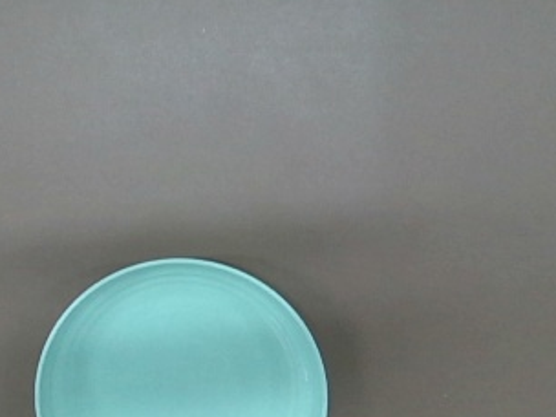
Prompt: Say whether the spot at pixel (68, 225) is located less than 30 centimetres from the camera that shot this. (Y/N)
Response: N

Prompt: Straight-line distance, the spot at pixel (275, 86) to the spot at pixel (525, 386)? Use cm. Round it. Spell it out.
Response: Twenty-eight centimetres

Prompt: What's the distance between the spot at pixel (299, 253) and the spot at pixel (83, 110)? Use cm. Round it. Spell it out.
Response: Eighteen centimetres

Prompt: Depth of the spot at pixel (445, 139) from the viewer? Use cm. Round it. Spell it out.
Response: Forty-nine centimetres

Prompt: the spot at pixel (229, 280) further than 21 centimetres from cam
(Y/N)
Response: Y

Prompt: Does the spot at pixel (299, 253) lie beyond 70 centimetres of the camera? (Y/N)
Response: N

